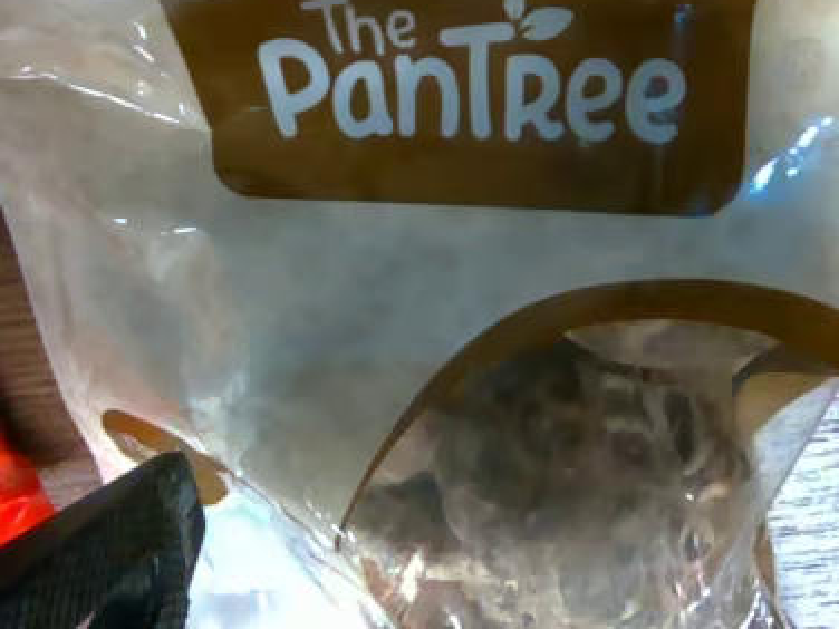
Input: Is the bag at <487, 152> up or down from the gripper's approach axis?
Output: For pointing at the bag at <487, 152>, the required vertical shift in gripper coordinates is up.
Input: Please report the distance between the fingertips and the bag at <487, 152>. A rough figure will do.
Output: The bag at <487, 152> sits 4 centimetres from the gripper's fingertips.
